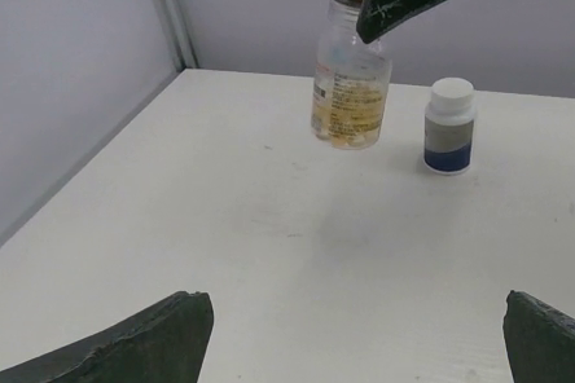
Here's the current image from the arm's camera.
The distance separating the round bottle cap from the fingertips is 15 inches.
